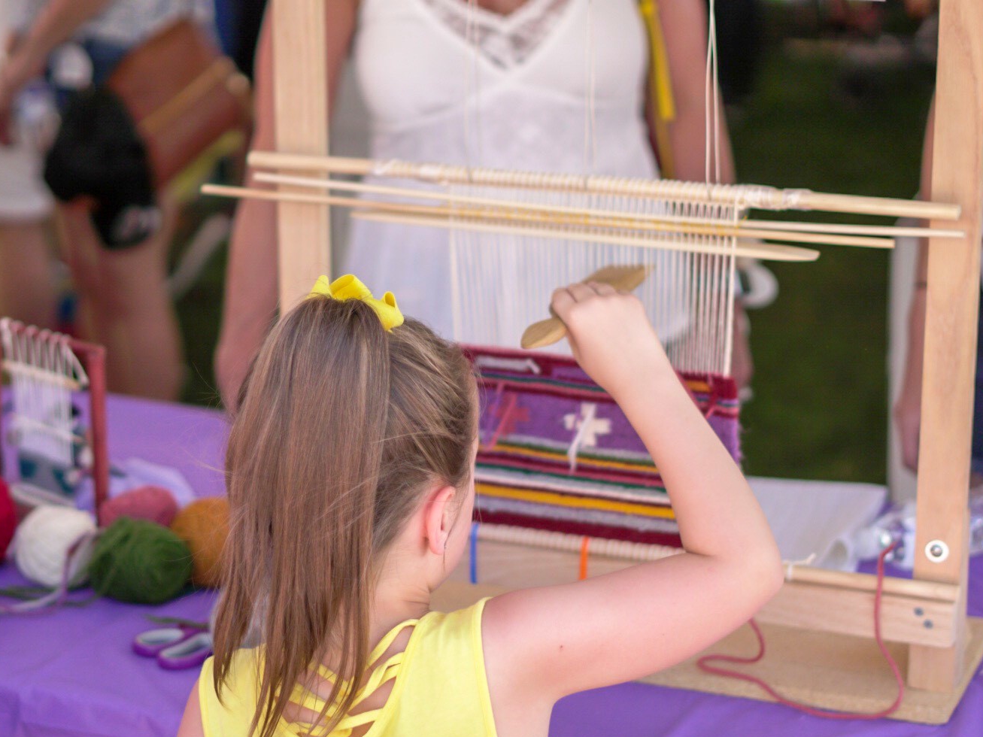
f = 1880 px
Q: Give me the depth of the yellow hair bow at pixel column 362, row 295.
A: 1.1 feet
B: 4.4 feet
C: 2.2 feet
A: B: 4.4 feet
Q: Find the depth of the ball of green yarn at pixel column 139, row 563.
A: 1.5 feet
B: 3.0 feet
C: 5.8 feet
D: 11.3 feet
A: C: 5.8 feet
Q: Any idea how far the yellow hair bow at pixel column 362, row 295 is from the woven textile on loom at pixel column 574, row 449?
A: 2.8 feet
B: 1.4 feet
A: B: 1.4 feet
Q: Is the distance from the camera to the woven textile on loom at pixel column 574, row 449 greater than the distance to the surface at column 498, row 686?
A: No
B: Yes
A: B: Yes
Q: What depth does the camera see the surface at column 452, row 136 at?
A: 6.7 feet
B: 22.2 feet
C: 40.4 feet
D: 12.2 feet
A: A: 6.7 feet
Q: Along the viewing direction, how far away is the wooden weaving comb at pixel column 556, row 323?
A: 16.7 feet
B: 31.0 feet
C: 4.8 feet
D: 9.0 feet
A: C: 4.8 feet
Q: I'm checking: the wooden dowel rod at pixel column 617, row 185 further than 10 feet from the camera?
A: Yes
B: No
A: B: No
